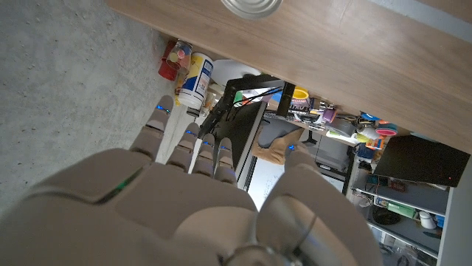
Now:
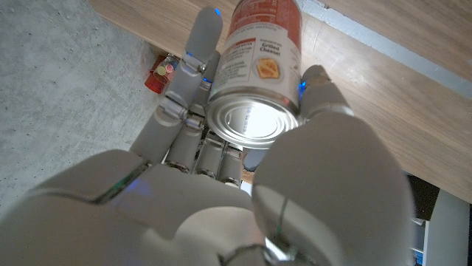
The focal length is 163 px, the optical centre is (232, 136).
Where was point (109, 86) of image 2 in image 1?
[127, 79]
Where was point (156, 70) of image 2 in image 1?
[169, 57]
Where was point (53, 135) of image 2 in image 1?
[88, 132]
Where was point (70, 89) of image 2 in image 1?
[95, 88]
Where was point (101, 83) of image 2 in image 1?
[120, 78]
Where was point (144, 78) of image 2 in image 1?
[157, 67]
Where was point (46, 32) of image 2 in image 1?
[69, 35]
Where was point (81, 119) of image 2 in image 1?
[108, 114]
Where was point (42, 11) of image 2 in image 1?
[62, 15]
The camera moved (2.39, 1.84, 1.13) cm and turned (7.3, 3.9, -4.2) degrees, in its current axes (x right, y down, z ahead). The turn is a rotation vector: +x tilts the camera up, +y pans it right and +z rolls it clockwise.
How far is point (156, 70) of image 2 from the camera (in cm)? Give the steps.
Match in image 1: (169, 57)
Lens distortion: small, but non-square pixels can throw off triangulation
Estimated depth ~ 65.9 cm
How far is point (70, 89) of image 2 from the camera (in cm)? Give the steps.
Match in image 1: (95, 88)
Lens distortion: small
Corrected for the turn = (95, 88) rotated by (-7.3, -3.9, 4.2) degrees = (83, 97)
Disparity in x = 83 - 70 = 13 px
Pixels from centre = 83 - 232 = -149 px
Depth = (focal length * move right - pixels from centre * move ahead) / disparity = (163 * 2.39 - (-149) * 1.13) / 13 = (389.57 - (-168.37)) / 13 = 557.94 / 13 = 42.9 cm
